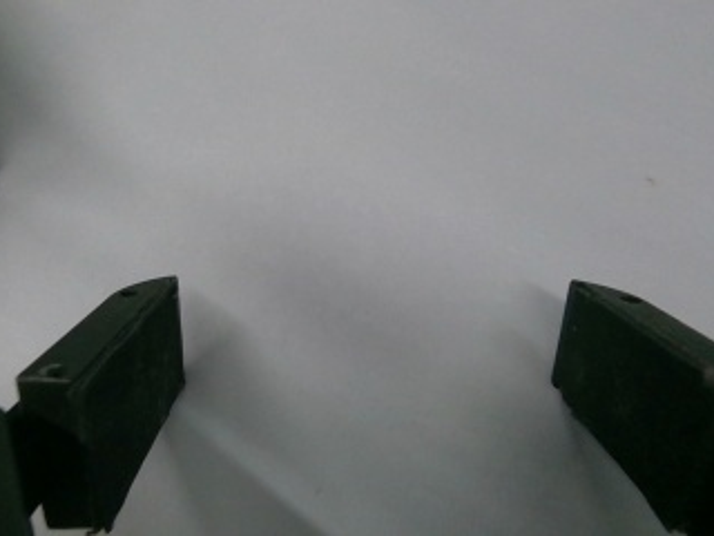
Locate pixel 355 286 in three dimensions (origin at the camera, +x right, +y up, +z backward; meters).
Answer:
(-0.001, -0.004, -0.115)

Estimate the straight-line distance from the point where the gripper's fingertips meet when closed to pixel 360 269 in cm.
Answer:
0.7

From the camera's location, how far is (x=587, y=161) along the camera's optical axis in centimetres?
13.7

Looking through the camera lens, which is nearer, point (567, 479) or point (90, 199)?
point (567, 479)

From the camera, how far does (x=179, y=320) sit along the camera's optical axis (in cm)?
8.7

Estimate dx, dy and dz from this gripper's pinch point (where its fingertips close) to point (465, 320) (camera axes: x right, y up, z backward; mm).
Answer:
(24, -6, 0)

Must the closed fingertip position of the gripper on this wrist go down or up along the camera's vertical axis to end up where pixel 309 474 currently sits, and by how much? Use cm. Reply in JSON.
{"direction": "down", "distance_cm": 3.5}

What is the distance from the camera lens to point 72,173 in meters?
0.123

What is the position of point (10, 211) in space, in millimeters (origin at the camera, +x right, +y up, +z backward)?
(-89, 15, -117)

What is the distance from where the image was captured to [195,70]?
0.144 metres

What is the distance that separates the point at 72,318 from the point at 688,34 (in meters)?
0.197

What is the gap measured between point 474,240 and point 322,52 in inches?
3.05

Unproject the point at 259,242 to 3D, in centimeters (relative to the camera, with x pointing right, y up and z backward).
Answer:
(-2.4, 0.6, -11.8)

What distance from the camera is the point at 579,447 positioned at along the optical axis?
8.8 centimetres

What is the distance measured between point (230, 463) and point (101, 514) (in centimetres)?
3.1

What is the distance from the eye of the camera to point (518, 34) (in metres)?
0.160

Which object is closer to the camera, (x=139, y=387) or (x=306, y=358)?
(x=139, y=387)

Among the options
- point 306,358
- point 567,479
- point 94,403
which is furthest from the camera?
point 306,358

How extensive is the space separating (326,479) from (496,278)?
0.197 feet

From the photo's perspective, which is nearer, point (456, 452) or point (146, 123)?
point (456, 452)

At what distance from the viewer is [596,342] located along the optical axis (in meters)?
0.082

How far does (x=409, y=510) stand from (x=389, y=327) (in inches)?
1.47

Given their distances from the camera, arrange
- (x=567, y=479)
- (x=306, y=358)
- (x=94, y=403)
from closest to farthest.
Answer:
(x=94, y=403), (x=567, y=479), (x=306, y=358)

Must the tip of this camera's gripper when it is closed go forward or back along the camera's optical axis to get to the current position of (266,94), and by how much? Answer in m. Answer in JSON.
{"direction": "forward", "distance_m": 0.028}

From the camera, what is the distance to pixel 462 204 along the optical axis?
0.128m

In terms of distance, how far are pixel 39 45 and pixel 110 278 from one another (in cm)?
10.3

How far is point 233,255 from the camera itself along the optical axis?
0.116 meters
